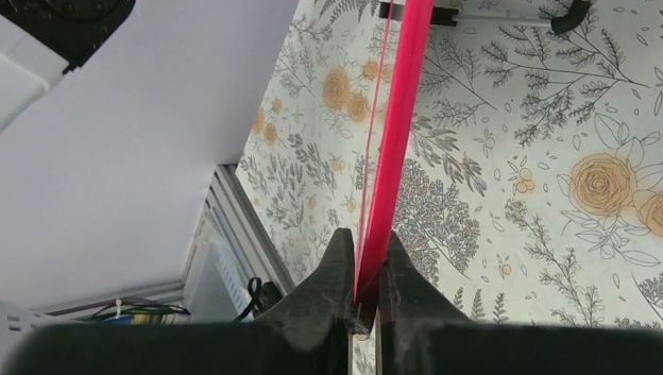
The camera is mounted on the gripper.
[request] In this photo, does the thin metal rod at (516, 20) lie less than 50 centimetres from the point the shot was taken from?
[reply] yes
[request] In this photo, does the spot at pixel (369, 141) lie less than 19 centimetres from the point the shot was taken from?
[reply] no
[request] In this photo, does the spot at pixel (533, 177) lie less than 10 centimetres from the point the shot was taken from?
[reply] no
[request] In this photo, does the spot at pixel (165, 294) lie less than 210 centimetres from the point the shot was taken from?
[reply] yes
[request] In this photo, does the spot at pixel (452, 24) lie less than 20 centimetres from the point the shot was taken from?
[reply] no
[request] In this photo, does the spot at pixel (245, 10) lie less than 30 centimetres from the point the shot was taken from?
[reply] no
